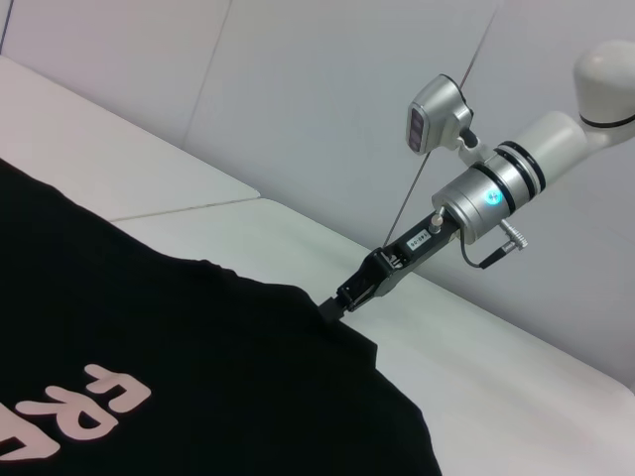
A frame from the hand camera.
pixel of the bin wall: bin wall not visible
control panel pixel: control panel not found
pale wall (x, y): (327, 89)
